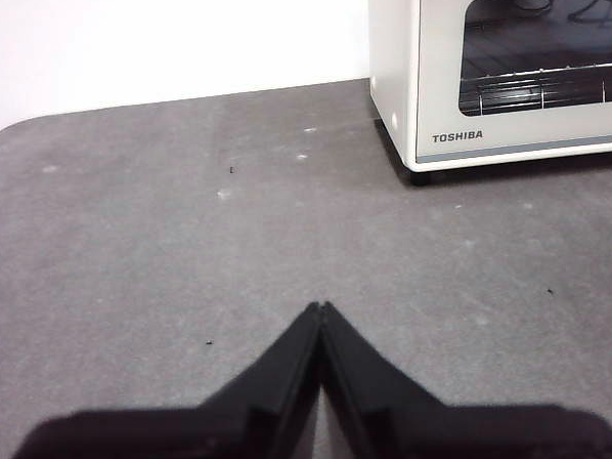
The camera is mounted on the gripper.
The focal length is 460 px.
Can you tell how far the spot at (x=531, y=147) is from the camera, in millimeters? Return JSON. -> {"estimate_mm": 392}
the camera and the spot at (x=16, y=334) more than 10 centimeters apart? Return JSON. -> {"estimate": true}
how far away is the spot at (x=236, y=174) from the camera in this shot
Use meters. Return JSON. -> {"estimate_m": 0.479}
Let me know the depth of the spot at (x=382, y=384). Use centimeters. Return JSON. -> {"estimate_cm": 8.5}
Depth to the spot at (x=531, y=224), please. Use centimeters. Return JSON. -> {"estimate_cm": 35.9}
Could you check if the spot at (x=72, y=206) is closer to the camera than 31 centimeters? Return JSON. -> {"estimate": false}
